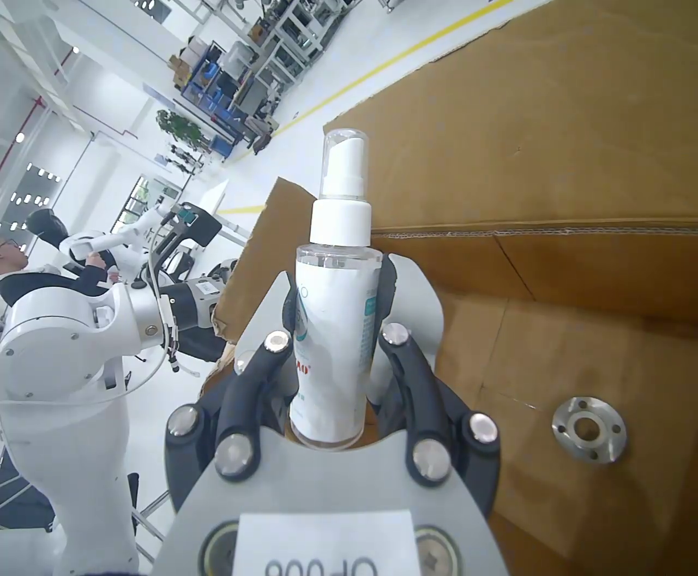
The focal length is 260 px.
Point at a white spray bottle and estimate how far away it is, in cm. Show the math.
Location: (338, 270)
Edges: (297, 285), (375, 293)
Span in the image = √((375 − 297)² + (293 − 285)²) = 78 px
True span ≈ 3.5 cm
Depth = focal length × true span / span in the image = 260 × 3.5 / 78 = 11.7 cm
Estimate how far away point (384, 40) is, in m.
2.451
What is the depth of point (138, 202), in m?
6.347
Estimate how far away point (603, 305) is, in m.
0.226
